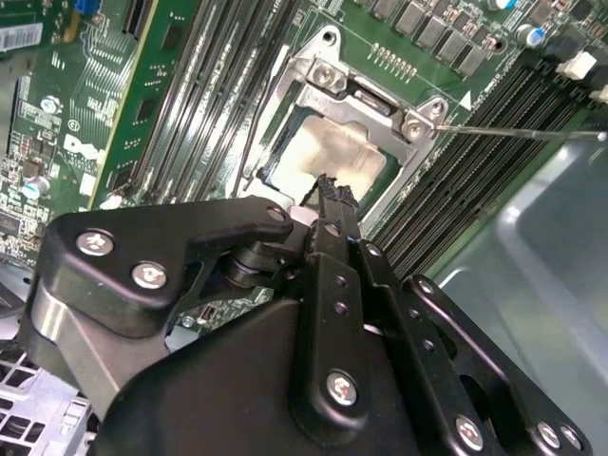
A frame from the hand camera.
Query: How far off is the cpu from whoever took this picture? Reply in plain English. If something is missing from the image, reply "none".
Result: The cpu sits about 0.169m away.
